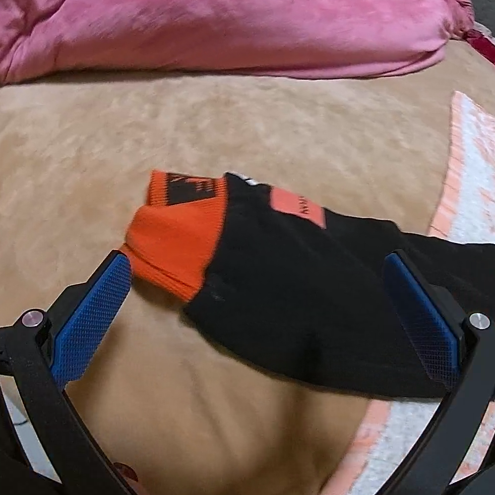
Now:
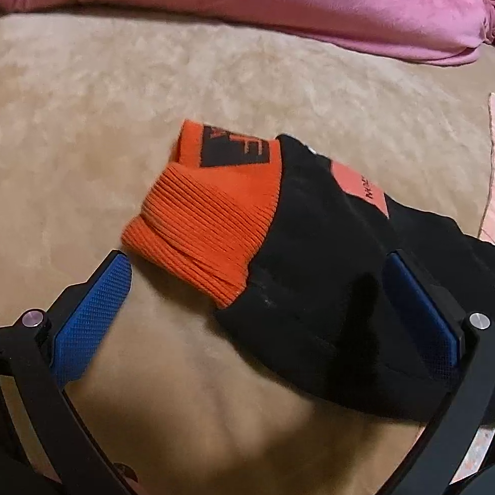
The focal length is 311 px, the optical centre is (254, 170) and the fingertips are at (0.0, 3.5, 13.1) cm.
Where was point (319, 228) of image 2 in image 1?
[256, 242]
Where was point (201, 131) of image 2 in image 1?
[165, 178]
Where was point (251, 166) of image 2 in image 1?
[202, 201]
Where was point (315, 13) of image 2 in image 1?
[264, 53]
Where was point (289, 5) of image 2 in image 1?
[239, 51]
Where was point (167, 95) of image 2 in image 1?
[140, 149]
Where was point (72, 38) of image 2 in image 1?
[59, 105]
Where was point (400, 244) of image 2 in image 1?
[336, 248]
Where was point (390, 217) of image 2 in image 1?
[326, 226]
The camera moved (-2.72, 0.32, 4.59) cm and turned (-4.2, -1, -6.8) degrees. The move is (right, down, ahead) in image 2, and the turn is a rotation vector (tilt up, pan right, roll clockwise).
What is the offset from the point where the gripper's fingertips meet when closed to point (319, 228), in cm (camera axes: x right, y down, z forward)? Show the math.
In image 1: (256, 242)
Lens distortion: small
Corrected for the turn = (256, 242) rotated by (4.2, 1, 6.8) degrees = (254, 218)
Parallax in x = 254 - 319 = -65 px
Pixels from centre = 254 - 254 = 0 px
Depth = (focal length * move right - pixels from centre * move ahead) / parallax = (311 * (-2.72) - 0 * 4.59) / (-65) = (-845.92 - 0) / (-65) = -845.92 / (-65) = 13.0 cm
Right of the camera = (x - centre x) * depth / focal length = (319 - 254) * 13.0 / 311 = 2.7 cm
Down from the camera = (y - centre y) * depth / focal length = (228 - 170) * 13.0 / 311 = 2.4 cm
From the fingertips = (right, down, depth) - fingertips = (2.7, 2.4, 13.0) - (0.0, 3.5, 13.1) = (2.7, -1.1, -0.1) cm
Between the fingers? maybe
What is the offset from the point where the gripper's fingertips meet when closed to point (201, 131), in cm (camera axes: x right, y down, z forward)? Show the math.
In image 1: (165, 178)
Lens distortion: too large to triangulate
Estimated depth: about 14.9 cm
Right of the camera = (x - centre x) * depth / focal length = (201 - 254) * 14.9 / 311 = -2.5 cm
Down from the camera = (y - centre y) * depth / focal length = (131 - 170) * 14.9 / 311 = -1.9 cm
From the fingertips = (right, down, depth) - fingertips = (-2.5, -1.9, 14.9) - (0.0, 3.5, 13.1) = (-2.5, -5.4, 1.8) cm
Between the fingers? no
